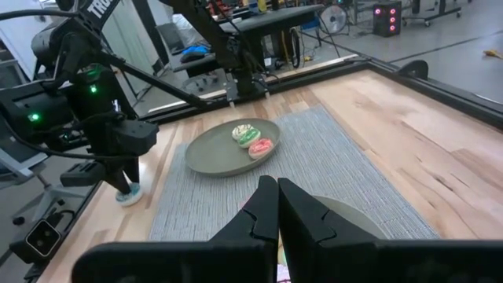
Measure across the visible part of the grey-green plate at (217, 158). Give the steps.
Actual size ≈ 19.2 cm
Opposite edges: (186, 163), (280, 132)
Size in pixels = sqrt((280 - 186)^2 + (163 - 132)^2) = 99 px
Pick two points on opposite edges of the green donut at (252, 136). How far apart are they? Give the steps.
Actual size ≈ 4.7 cm
Opposite edges: (241, 146), (257, 130)
Size in pixels = sqrt((257 - 241)^2 + (146 - 130)^2) = 23 px
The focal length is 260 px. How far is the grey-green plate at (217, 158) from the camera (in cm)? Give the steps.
Distance from the camera = focal length * actual size / size in pixels = 260 * 19.2 / 99 = 50.4 cm
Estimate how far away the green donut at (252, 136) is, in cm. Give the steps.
Distance from the camera = focal length * actual size / size in pixels = 260 * 4.7 / 23 = 53.1 cm
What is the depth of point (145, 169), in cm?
55.2
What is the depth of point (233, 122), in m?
0.59
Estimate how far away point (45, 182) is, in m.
2.04
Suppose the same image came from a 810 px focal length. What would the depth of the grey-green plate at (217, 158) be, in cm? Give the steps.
Distance from the camera = focal length * actual size / size in pixels = 810 * 19.2 / 99 = 157.1 cm
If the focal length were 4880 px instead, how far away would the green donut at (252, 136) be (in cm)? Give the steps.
Distance from the camera = focal length * actual size / size in pixels = 4880 * 4.7 / 23 = 997.2 cm
